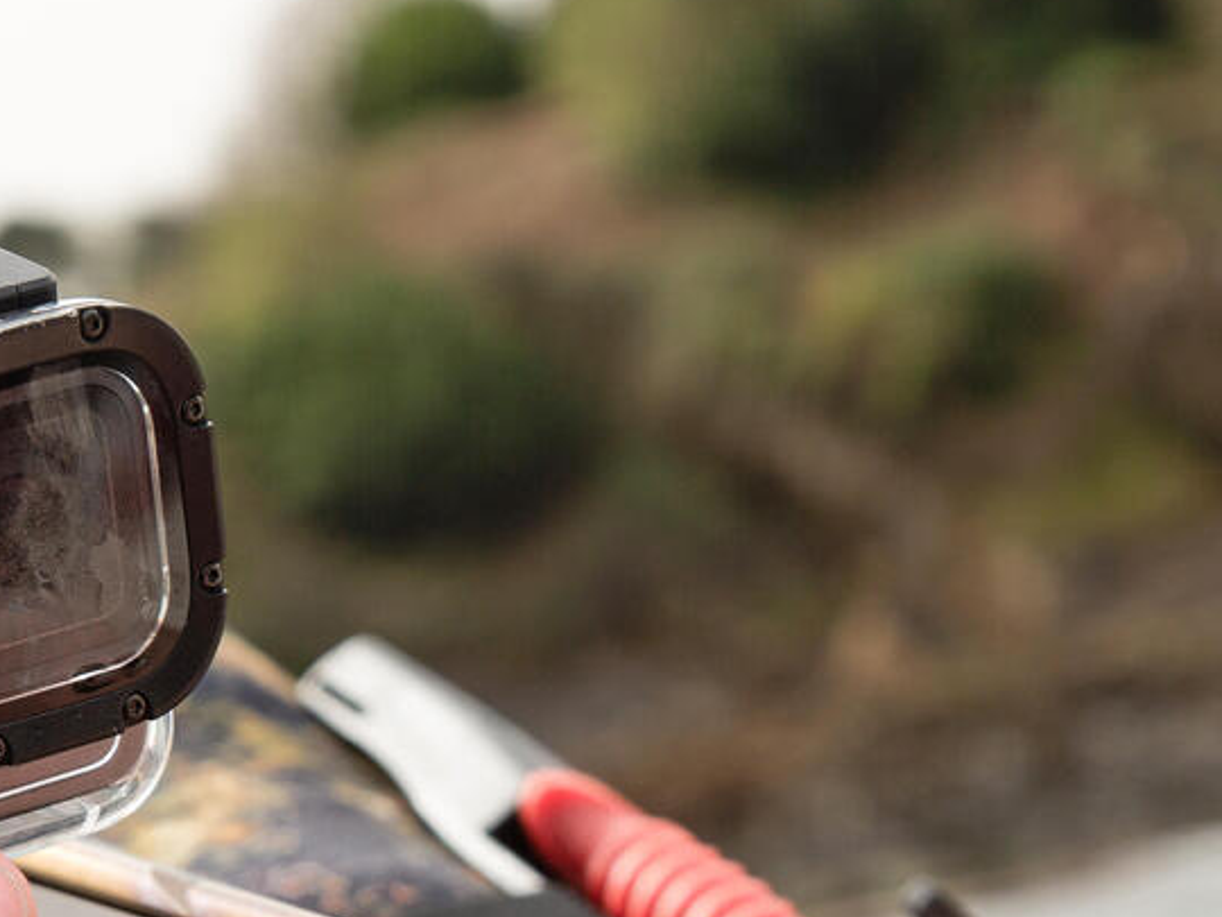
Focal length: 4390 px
i need the depth for the camera lens at pixel (35, 537)
Round it.
Answer: 42 cm
Camera distance of the red knife handle at pixel (664, 881)? Round it.
Answer: 63 cm
